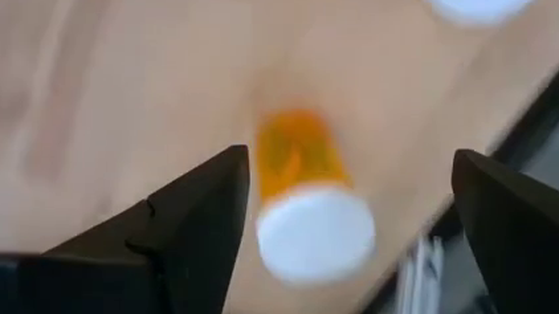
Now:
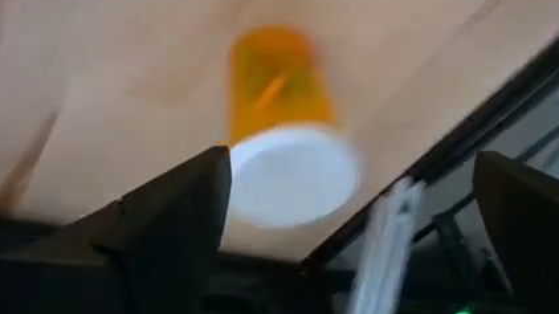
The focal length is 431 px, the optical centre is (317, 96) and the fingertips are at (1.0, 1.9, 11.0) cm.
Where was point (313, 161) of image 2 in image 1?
[332, 216]
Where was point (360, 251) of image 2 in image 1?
[394, 313]
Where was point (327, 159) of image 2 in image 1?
[343, 213]
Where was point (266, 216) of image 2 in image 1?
[298, 272]
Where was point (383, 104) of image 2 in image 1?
[391, 168]
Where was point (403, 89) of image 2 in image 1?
[406, 153]
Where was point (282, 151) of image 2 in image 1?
[305, 210]
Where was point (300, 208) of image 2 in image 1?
[325, 259]
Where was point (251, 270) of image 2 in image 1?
out of view
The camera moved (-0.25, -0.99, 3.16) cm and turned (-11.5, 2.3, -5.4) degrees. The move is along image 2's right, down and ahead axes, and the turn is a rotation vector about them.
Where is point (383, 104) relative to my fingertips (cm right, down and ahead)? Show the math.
In image 1: (391, 168)
Lens distortion: small
Corrected for the turn = (391, 168) rotated by (11.5, -2.3, 5.4) degrees = (369, 86)
Shift in y = 86 − 104 = -18 px
Pixels from centre = 86 − 96 = -10 px
Depth = (focal length × move down − pixels from centre × move ahead) / shift = (431 × (-0.99) − (-10) × 3.16) / (-18) = (-426.69 − (-31.6)) / (-18) = -395.09 / (-18) = 21.9 cm
Right of the camera = (x − centre x) × depth / focal length = (383 − 317) × 21.9 / 431 = 3.4 cm
Down from the camera = (y − centre y) × depth / focal length = (104 − 96) × 21.9 / 431 = 0.4 cm
Offset = (right, down, depth) − fingertips = (3.4, 0.4, 21.9) − (1.0, 1.9, 11.0) = (2.4, -1.5, 10.9) cm
Between the fingers? no
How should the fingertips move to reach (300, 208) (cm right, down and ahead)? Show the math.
In image 1: (325, 259)
Lens distortion: small
Corrected for the turn = (325, 259) rotated by (11.5, -2.3, 5.4) degrees = (297, 165)
Shift in y = 165 − 208 = -43 px
Pixels from centre = 165 − 96 = 69 px
Depth = (focal length × move down − pixels from centre × move ahead) / shift = (431 × (-0.99) − 69 × 3.16) / (-43) = (-426.69 − 218.04) / (-43) = -644.73 / (-43) = 15.0 cm
Right of the camera = (x − centre x) × depth / focal length = (300 − 317) × 15.0 / 431 = -0.6 cm
Down from the camera = (y − centre y) × depth / focal length = (208 − 96) × 15.0 / 431 = 3.9 cm
Offset = (right, down, depth) − fingertips = (-0.6, 3.9, 15.0) − (1.0, 1.9, 11.0) = (-1.6, 2.0, 4.0) cm
Between the fingers? no
